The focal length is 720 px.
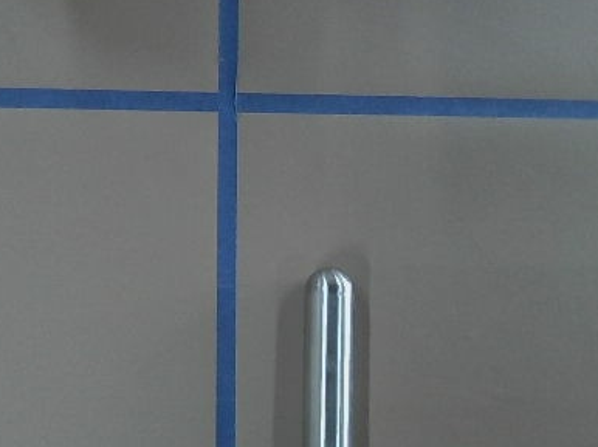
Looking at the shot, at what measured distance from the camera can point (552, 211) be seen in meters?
0.393

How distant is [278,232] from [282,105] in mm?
64

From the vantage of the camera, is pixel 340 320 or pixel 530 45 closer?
pixel 340 320

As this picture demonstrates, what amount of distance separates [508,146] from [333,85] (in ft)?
0.317

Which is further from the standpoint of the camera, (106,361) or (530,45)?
(530,45)

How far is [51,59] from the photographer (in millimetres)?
355

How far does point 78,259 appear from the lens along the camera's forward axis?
0.352 metres

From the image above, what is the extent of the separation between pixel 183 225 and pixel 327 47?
4.59 inches

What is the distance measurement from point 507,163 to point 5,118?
0.257 meters

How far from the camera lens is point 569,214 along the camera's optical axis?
394 mm

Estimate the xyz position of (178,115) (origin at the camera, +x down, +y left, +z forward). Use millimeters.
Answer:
(-55, 61, 364)

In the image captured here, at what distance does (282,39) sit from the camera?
0.374m

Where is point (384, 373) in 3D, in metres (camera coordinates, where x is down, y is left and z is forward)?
(0.078, -0.044, 0.374)

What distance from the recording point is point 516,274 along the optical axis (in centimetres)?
38.8

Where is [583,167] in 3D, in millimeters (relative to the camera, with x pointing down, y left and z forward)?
(-28, -147, 397)

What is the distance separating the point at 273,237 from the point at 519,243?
0.423 ft

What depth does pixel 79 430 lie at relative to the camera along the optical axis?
1.140ft

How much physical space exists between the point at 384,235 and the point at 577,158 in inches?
4.31

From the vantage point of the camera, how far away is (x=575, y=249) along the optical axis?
0.394 metres

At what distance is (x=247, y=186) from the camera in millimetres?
368
